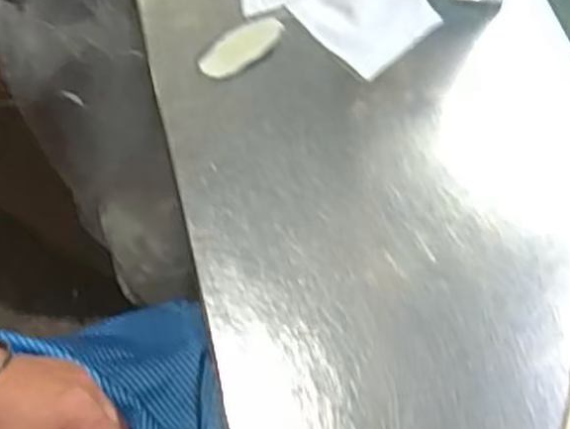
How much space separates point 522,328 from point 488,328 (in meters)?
0.02

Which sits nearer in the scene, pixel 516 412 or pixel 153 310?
pixel 516 412

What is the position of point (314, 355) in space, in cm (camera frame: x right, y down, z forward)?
(1.5, 7.5, 41.3)

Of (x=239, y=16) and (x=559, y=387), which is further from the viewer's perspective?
(x=239, y=16)

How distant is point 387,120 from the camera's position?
1.588 ft

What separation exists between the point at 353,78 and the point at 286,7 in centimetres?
7.3

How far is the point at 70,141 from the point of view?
73.2 centimetres

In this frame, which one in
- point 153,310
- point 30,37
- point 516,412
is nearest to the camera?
point 516,412

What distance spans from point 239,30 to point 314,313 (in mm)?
199

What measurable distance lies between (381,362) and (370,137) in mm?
139

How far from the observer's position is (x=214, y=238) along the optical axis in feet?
1.46

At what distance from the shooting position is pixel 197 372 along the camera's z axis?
20.58 inches

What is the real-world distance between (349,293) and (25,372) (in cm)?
19.3

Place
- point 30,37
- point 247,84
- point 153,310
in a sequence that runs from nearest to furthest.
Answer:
1. point 247,84
2. point 153,310
3. point 30,37

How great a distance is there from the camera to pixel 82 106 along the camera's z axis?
26.83 inches

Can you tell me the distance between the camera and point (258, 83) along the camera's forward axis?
493mm

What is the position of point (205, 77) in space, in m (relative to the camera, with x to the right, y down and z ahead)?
(-0.051, -0.088, 0.493)

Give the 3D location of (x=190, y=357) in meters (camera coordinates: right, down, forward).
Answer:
(-0.065, 0.098, 0.527)

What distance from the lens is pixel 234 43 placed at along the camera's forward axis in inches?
19.75

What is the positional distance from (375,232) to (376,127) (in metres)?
0.07

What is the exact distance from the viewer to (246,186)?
45.8cm

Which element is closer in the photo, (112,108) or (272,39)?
(272,39)

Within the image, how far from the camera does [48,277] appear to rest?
117.4cm
